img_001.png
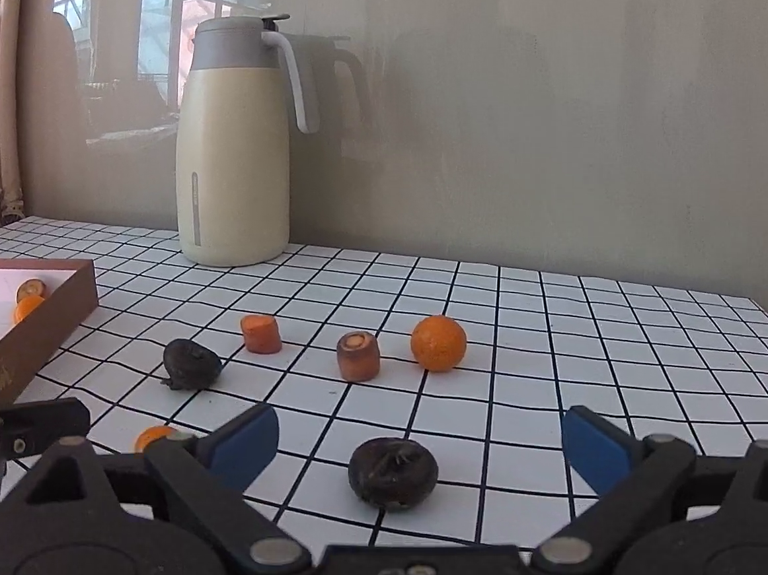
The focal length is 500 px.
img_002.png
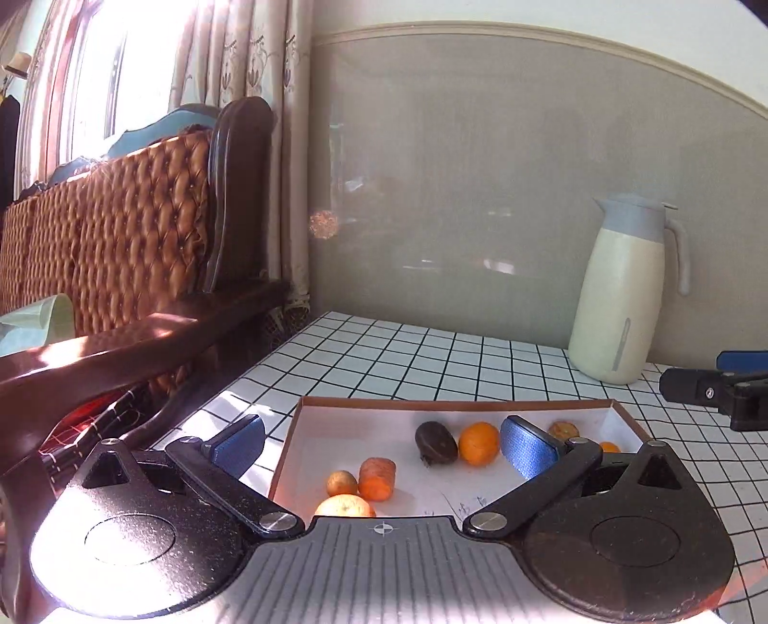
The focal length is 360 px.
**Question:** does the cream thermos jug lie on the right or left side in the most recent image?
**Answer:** right

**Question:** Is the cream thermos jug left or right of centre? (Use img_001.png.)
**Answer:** left

